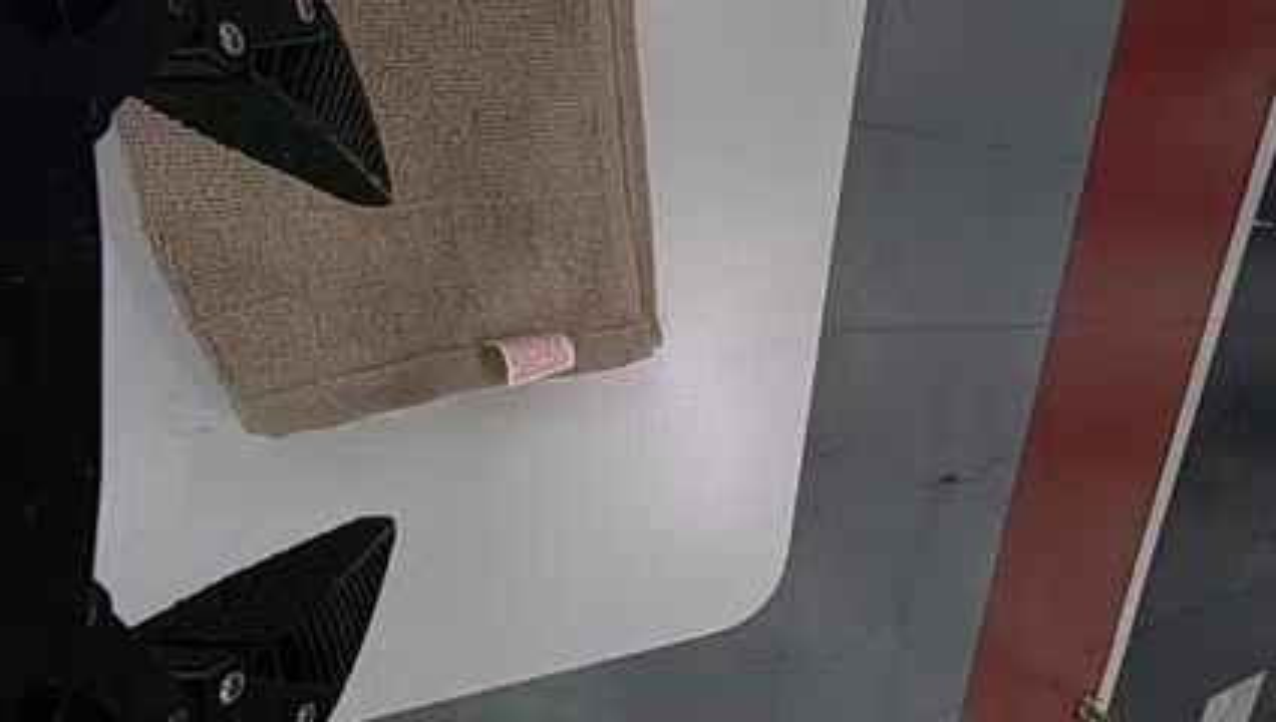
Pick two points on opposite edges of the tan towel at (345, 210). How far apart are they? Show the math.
Actual size: about 16.8 cm
Edges: (155, 250), (642, 149)
Size in pixels = sqrt((642 - 155)^2 + (250 - 149)^2) = 497 px
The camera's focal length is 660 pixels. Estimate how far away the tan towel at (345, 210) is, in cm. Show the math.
Distance = focal length * actual size / size in pixels = 660 * 16.8 / 497 = 22.3 cm
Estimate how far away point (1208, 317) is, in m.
2.17
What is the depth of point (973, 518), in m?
1.84
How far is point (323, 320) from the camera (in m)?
0.22
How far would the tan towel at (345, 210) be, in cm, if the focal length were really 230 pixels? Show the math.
Distance = focal length * actual size / size in pixels = 230 * 16.8 / 497 = 7.8 cm
